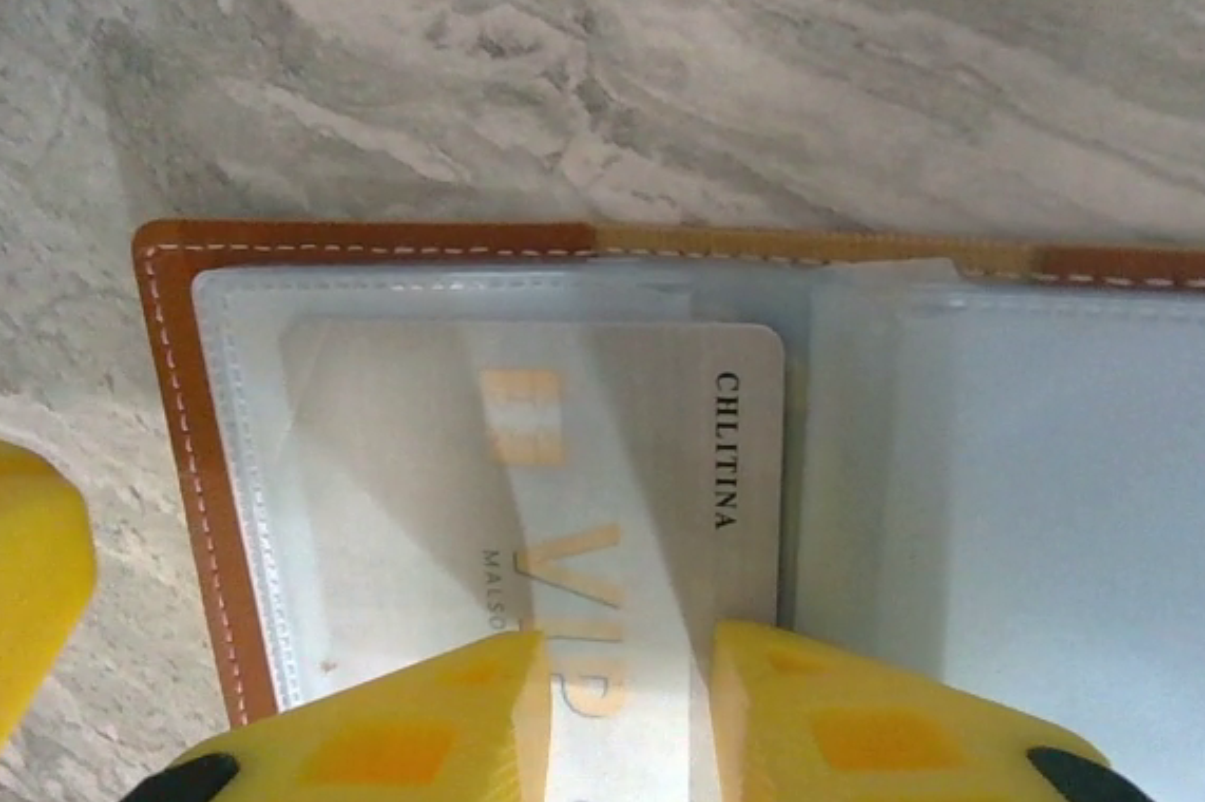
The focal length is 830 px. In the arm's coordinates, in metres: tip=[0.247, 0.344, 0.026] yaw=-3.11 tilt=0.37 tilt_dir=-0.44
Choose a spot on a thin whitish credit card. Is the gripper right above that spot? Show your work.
Thin whitish credit card: pixel (570, 480)
Going straight down, the gripper lands at: (636, 657)
Offset right in the image: about -0.007 m
Offset up in the image: about 0.022 m
Image right, in the arm's axes = (cos(yaw), sin(yaw)) = (cos(-3.11), sin(-3.11)) = (-1.000, -0.032)
Image up, in the arm's axes = (-sin(yaw), cos(yaw)) = (0.032, -1.000)
Move = offset right * image right + offset up * image up = -0.007 * (-1.000, -0.032) + 0.022 * (0.032, -1.000) = (0.008, -0.022) m
New position = tip + move = (0.247, 0.344) + (0.008, -0.022) = (0.255, 0.322) m
Length of the move = sqrt(0.008^2 + (-0.022)^2) = 0.023 m
Lined up (within 0.02 m)? 0.023 >= 0.02, so no
